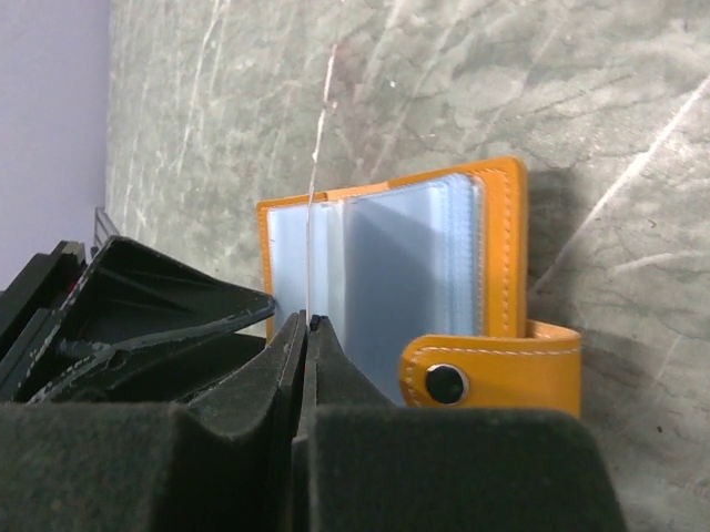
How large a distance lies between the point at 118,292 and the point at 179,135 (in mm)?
214

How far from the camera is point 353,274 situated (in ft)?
0.583

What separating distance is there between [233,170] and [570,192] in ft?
0.703

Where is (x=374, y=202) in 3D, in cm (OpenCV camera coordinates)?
(0.6, -2.2, 16.6)

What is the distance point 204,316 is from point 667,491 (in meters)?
0.170

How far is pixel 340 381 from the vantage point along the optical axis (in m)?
0.090

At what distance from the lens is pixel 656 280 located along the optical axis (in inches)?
4.41

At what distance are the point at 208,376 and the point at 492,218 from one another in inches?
6.29

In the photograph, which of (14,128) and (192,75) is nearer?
(192,75)

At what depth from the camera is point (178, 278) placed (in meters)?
0.220

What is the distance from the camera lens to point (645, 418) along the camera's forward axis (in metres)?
0.115

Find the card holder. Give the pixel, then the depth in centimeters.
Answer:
[504, 244], 12.3 centimeters

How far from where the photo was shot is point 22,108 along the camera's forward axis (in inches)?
22.31

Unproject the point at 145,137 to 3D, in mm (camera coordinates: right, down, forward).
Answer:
(-202, -124, 451)

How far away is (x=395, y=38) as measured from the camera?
0.175 metres

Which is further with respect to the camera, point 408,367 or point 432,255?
point 432,255

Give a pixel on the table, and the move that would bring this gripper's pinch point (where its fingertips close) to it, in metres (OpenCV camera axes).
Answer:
(626, 111), offset (0.077, -0.054, -0.034)

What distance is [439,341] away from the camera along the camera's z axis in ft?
0.364

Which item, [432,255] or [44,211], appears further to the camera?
[44,211]

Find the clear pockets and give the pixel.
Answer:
(393, 277)
